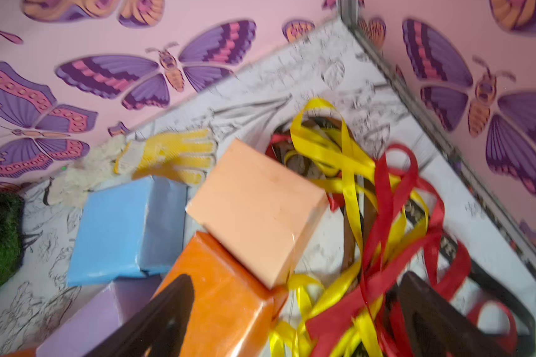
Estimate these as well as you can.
left or right to line up w/ the lilac box at (125, 296)?
Answer: left
depth from camera for the orange box at (259, 207)
I need it in mm.
Answer: 285 millimeters
Along the approach vector, what's the offset from the TCP to the lilac box at (125, 296) (mm)?
Answer: 118 millimeters
By how much, and which way, is the orange box at (259, 207) off to the side of the gripper (mm)?
Answer: left: 50 millimeters
